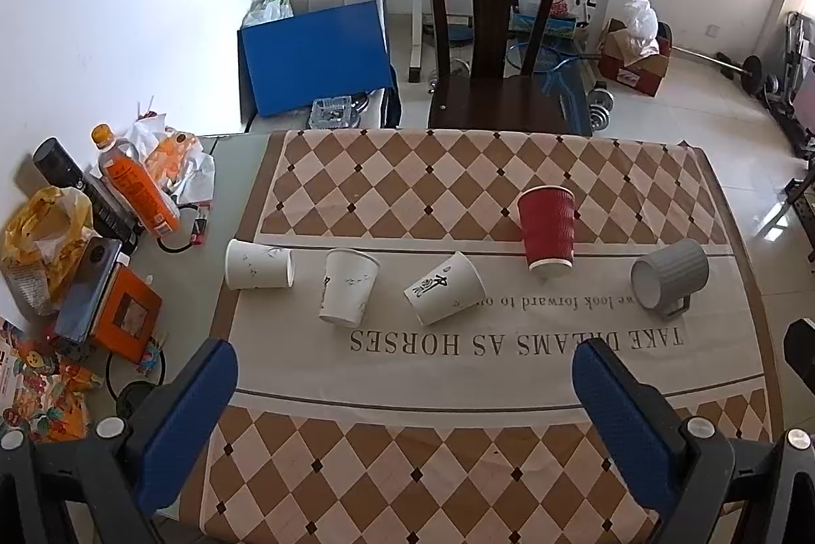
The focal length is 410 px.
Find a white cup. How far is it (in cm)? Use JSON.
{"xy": [452, 287], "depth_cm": 50.3}
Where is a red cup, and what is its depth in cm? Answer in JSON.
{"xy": [545, 210], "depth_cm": 54.7}
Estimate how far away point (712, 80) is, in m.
2.088
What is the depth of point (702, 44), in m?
2.113
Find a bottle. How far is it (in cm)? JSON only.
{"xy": [120, 164], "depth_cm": 48.9}
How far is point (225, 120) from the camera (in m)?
1.088
